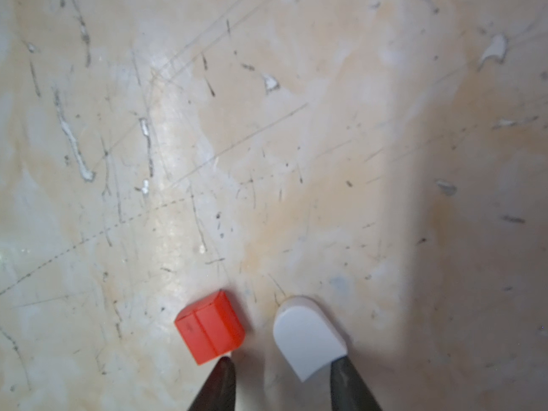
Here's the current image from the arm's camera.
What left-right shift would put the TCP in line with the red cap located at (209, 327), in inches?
0.9 inches to the left, more or less.
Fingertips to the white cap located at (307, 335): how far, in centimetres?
I estimate 1.5 centimetres.
